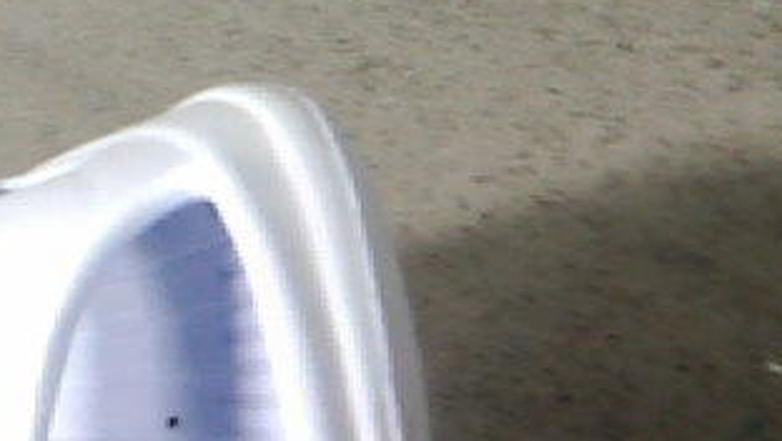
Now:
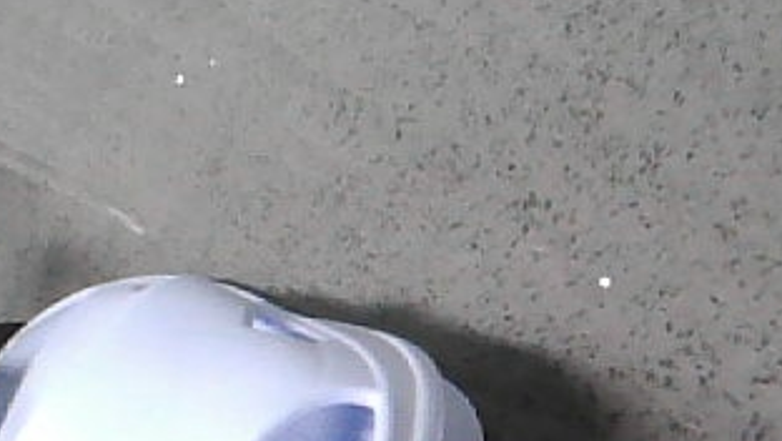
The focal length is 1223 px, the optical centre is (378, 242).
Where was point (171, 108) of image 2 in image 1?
out of view
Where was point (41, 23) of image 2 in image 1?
out of view
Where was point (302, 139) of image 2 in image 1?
[125, 80]
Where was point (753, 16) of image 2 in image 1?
out of view
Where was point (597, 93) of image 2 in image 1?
out of view
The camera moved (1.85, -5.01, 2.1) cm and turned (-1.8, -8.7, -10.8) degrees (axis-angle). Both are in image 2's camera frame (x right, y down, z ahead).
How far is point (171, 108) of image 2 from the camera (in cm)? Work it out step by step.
In image 1: out of view, so can't triangulate
Depth ~ 57.7 cm
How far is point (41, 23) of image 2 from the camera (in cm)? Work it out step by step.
In image 1: out of view, so can't triangulate
Depth ~ 78.0 cm
